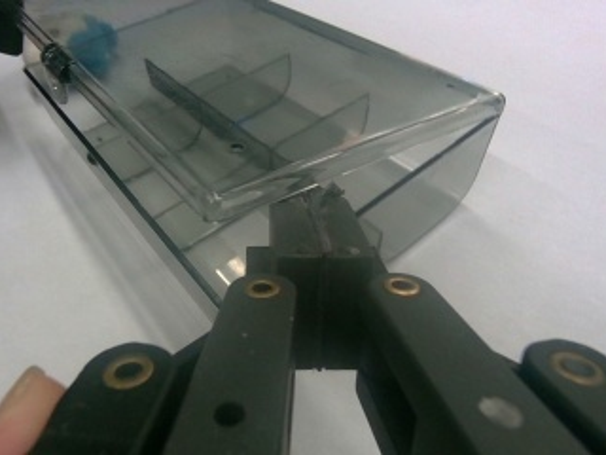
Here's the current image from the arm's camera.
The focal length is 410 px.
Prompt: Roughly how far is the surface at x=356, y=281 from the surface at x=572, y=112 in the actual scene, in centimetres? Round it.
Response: 21

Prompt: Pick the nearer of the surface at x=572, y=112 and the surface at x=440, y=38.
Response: surface at x=572, y=112

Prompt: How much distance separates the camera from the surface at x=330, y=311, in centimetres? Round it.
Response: 8

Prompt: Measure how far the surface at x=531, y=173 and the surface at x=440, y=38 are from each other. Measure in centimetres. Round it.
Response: 14

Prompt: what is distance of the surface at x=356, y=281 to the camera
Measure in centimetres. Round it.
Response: 8

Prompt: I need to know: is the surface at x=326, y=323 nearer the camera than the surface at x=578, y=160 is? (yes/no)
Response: yes

